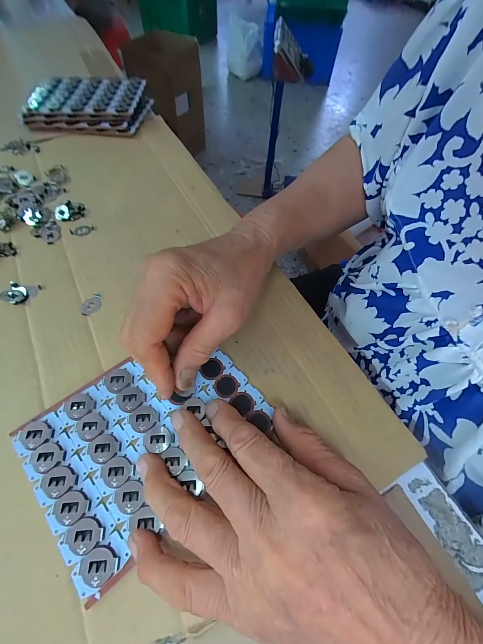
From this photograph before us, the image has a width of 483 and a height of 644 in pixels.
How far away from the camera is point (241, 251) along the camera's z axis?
0.645 ft

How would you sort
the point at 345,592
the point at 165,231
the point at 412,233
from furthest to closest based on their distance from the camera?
the point at 165,231 > the point at 412,233 > the point at 345,592

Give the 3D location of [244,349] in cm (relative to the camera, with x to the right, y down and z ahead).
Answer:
(0.2, 2.3, 23.6)

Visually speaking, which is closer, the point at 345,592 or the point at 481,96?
the point at 345,592

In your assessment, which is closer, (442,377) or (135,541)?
(135,541)

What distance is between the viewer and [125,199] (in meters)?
0.331

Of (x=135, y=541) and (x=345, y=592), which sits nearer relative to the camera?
(x=345, y=592)

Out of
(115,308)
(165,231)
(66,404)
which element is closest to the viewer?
(66,404)

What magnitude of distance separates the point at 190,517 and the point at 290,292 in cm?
19.2

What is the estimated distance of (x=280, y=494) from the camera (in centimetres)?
13.2

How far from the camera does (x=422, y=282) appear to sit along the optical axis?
0.712 feet

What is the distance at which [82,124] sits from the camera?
39.2 centimetres

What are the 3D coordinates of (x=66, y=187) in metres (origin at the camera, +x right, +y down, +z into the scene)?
(-0.205, -0.157, 0.337)

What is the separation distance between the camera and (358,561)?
12.1cm

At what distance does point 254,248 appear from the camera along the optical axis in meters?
0.203

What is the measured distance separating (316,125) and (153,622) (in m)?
2.847

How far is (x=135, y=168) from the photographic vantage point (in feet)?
1.180

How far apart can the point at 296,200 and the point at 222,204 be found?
118mm

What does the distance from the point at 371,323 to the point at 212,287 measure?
163mm

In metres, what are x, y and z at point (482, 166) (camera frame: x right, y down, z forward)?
(0.155, -0.100, 0.185)

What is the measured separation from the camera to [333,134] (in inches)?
90.65

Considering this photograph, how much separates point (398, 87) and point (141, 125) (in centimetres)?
33.7

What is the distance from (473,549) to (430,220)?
22.0cm
